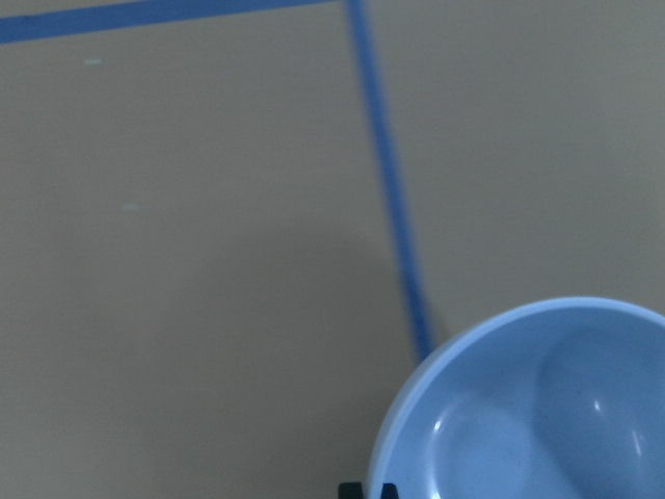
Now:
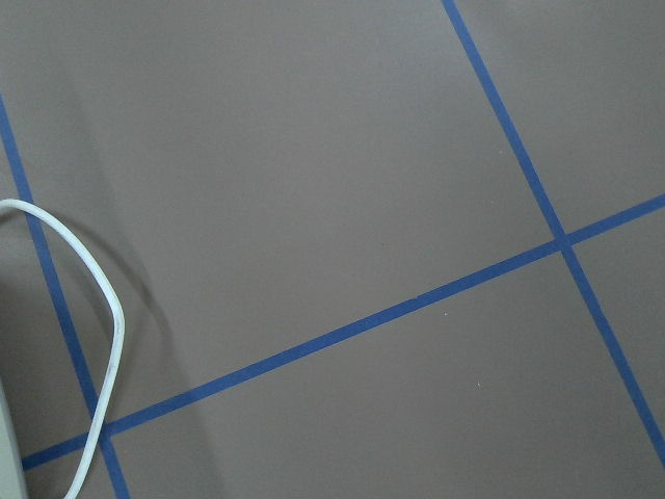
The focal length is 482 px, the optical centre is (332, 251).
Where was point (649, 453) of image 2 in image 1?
[410, 363]
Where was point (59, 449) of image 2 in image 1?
out of view
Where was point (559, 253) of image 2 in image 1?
[331, 6]
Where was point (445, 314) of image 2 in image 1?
[86, 63]
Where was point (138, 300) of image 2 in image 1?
out of view
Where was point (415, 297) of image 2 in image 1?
[25, 16]
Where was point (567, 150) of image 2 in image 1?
out of view
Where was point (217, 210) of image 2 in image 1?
out of view
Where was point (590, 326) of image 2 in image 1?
[358, 144]
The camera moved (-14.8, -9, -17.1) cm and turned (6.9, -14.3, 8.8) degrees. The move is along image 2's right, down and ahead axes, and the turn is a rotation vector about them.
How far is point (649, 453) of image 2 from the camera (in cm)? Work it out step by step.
Same point in image 1: (410, 363)
Lens distortion: small
Corrected for the turn = (410, 363) rotated by (-6.9, 14.3, -8.8) degrees = (570, 413)
Parallax in x = 570 - 649 = -79 px
Pixels from centre = 570 - 332 = 238 px
Depth = (focal length * move right - pixels from centre * move ahead) / parallax = (482 * (-14.8) - 238 * (-17.1)) / (-79) = (-7133.6 - (-4069.8)) / (-79) = -3063.8 / (-79) = 38.8 cm
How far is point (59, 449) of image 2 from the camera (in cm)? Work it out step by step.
Same point in image 1: out of view, so can't triangulate
Depth by eye ≈ 37.4 cm
